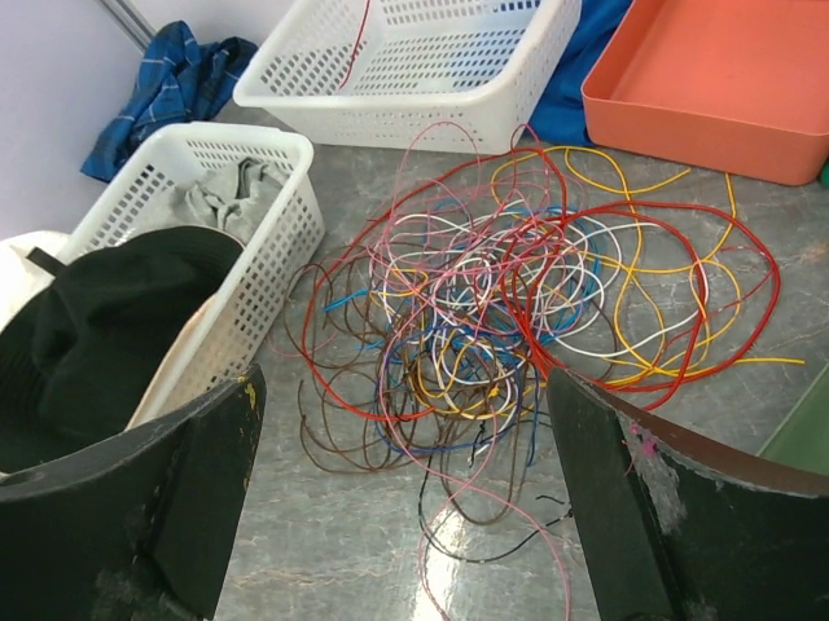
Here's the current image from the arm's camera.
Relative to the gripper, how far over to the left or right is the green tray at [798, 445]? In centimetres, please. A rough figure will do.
Right 24 centimetres.

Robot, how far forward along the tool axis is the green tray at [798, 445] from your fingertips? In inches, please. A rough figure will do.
2 inches.

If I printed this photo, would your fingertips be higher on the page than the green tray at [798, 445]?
Yes.

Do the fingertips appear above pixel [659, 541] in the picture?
Yes.

